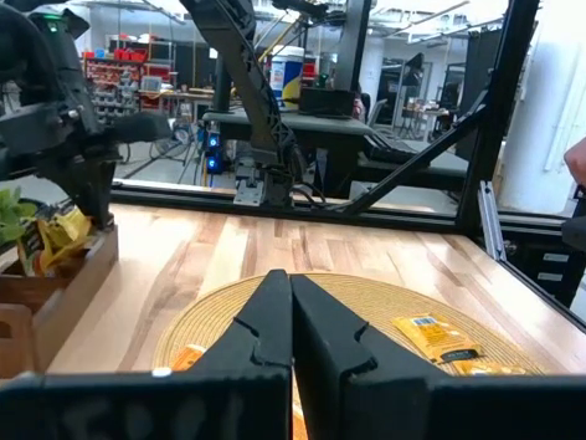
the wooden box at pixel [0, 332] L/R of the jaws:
left
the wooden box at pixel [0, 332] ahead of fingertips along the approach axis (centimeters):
18.1
